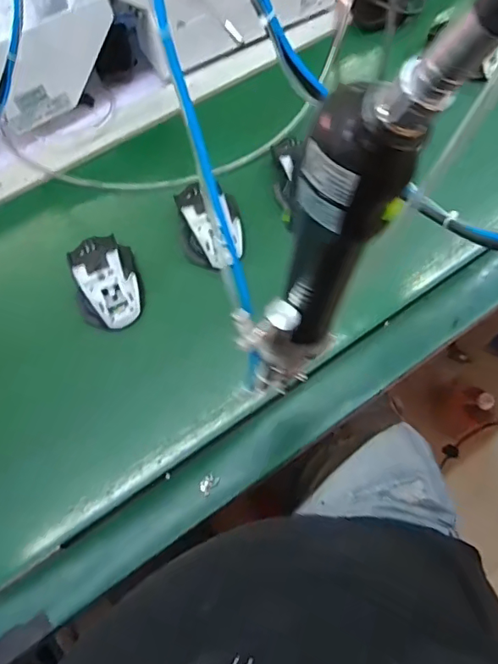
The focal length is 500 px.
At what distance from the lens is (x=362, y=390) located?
1.699ft

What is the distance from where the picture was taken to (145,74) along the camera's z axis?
70.6 cm

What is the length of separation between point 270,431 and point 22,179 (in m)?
0.460

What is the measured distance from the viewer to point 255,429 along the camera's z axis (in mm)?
504

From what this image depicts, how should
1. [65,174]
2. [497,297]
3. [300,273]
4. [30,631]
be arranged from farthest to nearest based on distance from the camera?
[65,174] → [497,297] → [30,631] → [300,273]

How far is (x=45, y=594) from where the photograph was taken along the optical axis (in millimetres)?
458

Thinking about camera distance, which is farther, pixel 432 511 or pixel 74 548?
pixel 432 511

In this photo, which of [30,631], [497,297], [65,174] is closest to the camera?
[30,631]

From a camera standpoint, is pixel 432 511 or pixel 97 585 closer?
pixel 97 585

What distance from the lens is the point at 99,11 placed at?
1.833ft

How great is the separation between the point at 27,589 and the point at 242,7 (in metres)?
0.691

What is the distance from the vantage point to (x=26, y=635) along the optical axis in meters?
0.438

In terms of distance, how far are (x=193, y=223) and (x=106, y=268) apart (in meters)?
0.112

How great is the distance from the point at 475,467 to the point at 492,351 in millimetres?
281

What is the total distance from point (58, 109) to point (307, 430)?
510 mm

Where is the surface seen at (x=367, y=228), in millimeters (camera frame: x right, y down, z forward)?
(49, -44, 205)

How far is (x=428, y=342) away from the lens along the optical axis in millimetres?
537

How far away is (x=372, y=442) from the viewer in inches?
24.47

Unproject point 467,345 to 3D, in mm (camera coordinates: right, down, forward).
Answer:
(561, 29, 1319)

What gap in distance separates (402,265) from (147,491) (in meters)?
0.631

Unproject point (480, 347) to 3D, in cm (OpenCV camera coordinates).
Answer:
(58.2, 3.2, 129.0)

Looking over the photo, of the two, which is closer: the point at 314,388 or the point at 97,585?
the point at 97,585

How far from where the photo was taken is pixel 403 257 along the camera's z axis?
3.014ft
